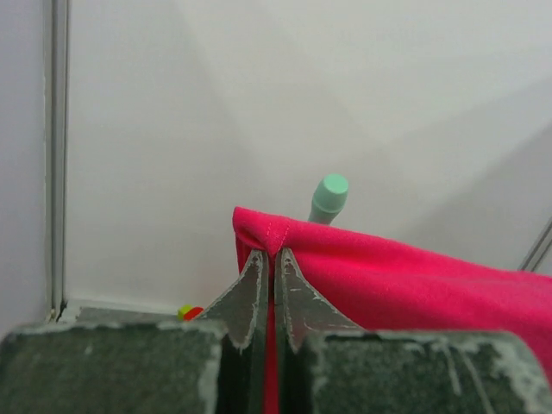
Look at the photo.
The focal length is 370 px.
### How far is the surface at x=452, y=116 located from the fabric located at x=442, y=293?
About 77.9 centimeters

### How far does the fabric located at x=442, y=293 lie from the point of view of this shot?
About 15.6 centimeters

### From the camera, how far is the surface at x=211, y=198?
About 83.4 centimeters

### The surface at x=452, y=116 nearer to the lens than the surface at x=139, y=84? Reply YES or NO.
NO

